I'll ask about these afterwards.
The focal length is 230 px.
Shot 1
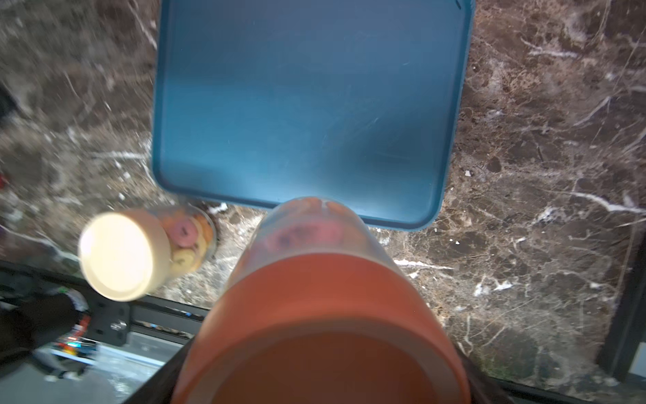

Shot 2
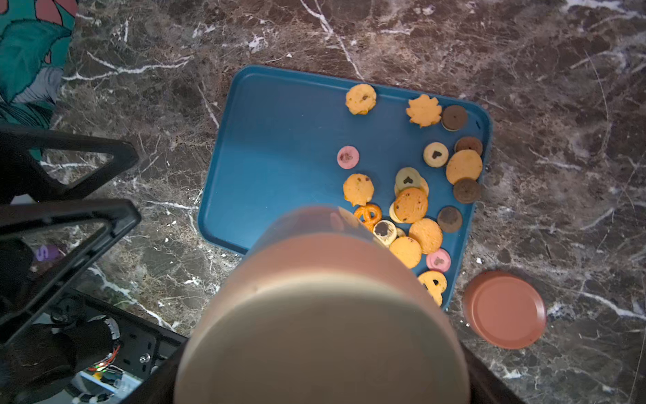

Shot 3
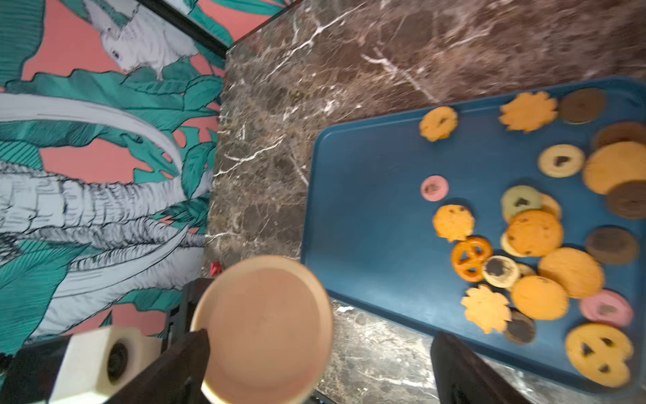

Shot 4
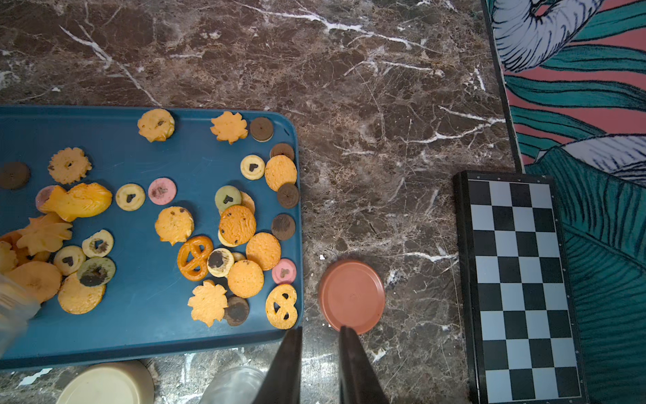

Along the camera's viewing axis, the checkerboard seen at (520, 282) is 30.2 cm out.
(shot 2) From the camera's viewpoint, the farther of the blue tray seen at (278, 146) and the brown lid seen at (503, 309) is the blue tray.
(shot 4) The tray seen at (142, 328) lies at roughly 25.1 cm from the camera.
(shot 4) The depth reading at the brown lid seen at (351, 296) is 27.7 cm.
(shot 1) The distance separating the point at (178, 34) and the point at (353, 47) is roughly 23.3 cm.
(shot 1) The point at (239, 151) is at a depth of 30.4 cm.
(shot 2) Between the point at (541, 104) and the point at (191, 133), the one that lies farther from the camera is the point at (191, 133).
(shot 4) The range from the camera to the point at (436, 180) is 34.6 cm.
